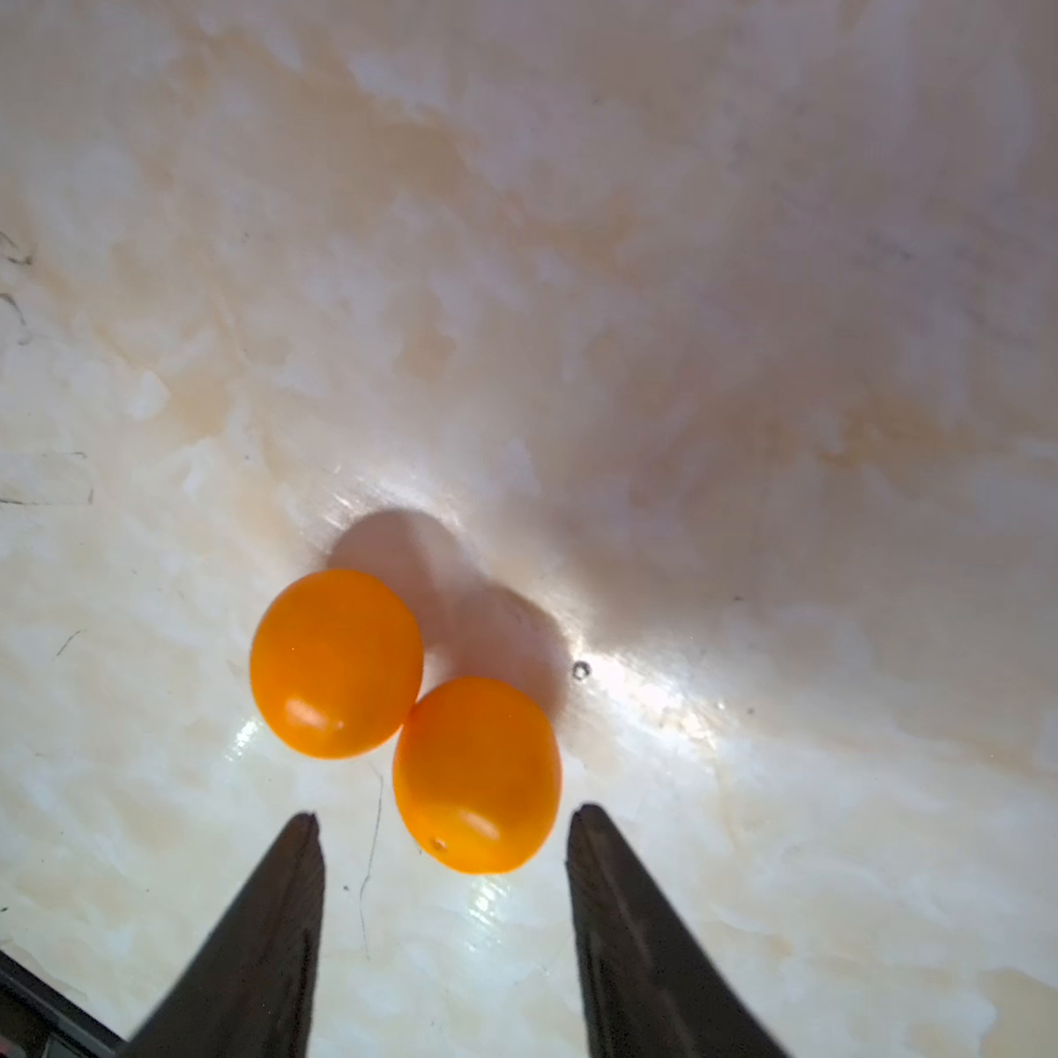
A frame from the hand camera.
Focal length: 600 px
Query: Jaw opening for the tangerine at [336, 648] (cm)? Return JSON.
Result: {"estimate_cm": 3.1}
